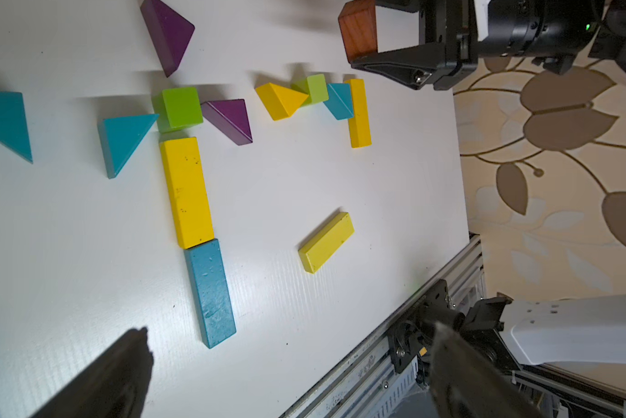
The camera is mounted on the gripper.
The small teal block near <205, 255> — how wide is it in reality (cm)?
Roughly 3 centimetres.

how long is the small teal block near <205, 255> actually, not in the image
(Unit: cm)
9 centimetres end to end.

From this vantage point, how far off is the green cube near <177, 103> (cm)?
Close to 25 centimetres.

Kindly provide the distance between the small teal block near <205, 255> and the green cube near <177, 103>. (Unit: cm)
They're about 13 centimetres apart.

